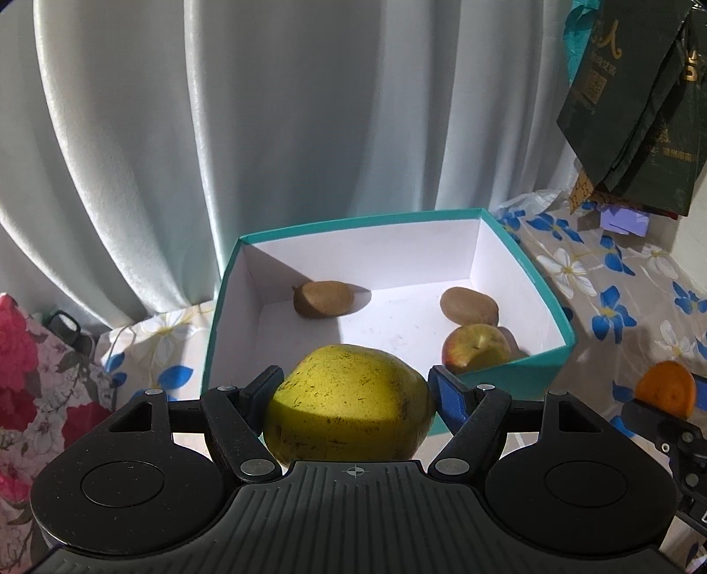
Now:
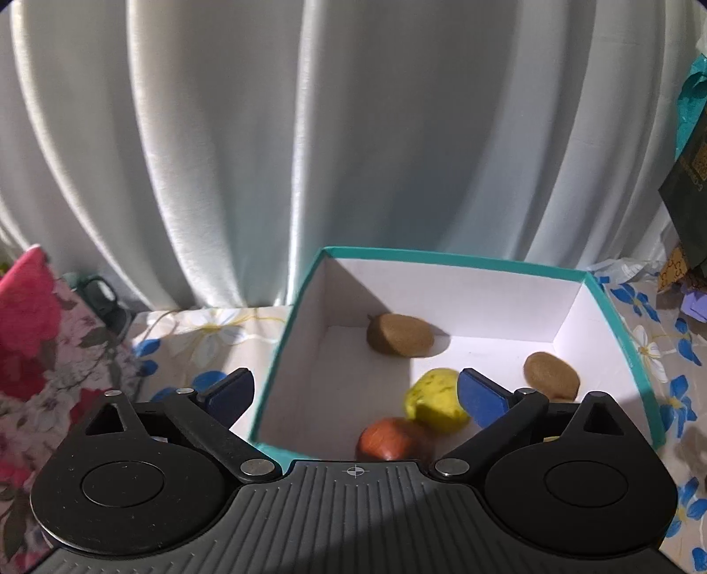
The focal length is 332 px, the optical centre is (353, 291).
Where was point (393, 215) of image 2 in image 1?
[298, 195]
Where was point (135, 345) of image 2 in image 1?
[103, 363]
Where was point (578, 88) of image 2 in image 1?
[454, 45]
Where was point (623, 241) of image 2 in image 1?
[534, 174]
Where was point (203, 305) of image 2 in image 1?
[154, 313]
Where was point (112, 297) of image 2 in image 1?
[74, 327]
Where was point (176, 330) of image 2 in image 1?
[135, 340]
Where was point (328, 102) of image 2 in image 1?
[219, 114]
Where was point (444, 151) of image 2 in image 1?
[332, 130]
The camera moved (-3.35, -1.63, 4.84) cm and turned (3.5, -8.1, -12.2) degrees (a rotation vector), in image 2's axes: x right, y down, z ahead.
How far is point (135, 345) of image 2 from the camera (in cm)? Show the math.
In image 1: (103, 363)
Lens distortion: too large to triangulate
Depth by eye ≈ 35.6 cm
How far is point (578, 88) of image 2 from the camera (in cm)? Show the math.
In image 1: (454, 45)
Lens distortion: too large to triangulate
Depth by eye ≈ 27.8 cm
